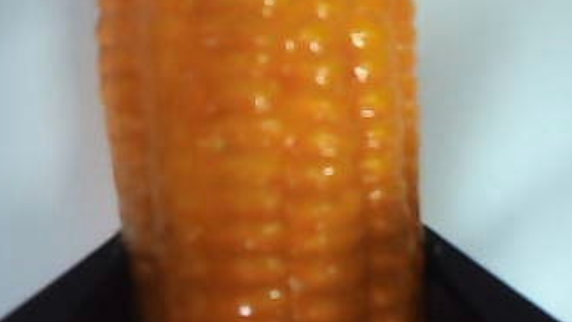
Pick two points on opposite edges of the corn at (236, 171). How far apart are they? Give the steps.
Actual span ≈ 4.4 cm
Opposite edges: (114, 176), (417, 164)
Apparent span = √((417 - 114)² + (176 - 164)²) = 303 px
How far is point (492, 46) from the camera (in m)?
0.17
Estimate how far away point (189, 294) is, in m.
0.10
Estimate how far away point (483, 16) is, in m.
0.17
